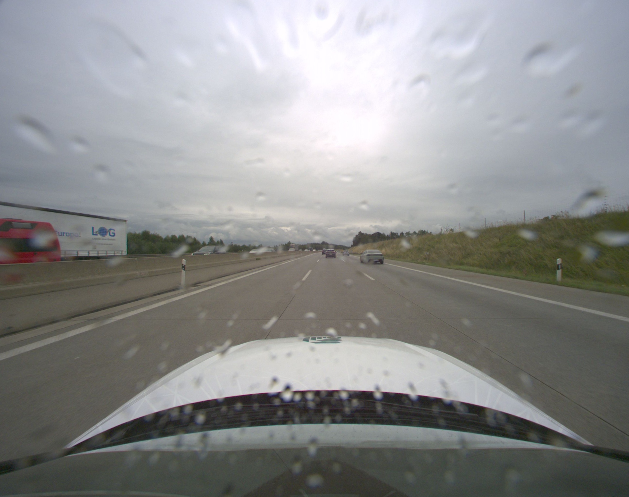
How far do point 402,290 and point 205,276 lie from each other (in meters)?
10.3

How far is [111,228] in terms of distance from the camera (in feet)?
64.4

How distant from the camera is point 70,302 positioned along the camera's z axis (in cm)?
650

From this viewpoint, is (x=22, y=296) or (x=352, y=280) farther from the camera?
(x=352, y=280)

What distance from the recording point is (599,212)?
49.7 feet

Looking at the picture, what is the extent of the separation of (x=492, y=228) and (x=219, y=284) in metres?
26.4

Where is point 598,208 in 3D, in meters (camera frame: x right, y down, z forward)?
(18.17, -2.47, 15.28)

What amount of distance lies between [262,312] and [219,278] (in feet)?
27.0

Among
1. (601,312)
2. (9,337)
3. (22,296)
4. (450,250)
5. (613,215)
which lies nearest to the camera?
(9,337)

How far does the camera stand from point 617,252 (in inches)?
455

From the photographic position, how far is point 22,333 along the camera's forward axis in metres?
4.56

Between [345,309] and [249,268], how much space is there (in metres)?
14.7

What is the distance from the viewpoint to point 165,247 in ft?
216

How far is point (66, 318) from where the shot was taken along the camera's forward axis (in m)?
5.50

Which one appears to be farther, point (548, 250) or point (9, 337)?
point (548, 250)

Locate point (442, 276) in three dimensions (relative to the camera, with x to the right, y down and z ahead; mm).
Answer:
(6577, 1533, 12520)

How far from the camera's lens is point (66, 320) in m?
5.36

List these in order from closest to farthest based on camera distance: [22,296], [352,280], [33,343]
[33,343] < [22,296] < [352,280]

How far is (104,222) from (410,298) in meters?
23.6

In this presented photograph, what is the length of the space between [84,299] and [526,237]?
25.5 m

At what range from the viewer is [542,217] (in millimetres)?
19614

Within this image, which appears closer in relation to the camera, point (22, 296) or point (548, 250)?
point (22, 296)

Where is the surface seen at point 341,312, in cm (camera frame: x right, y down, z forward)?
(54, 156, 565)
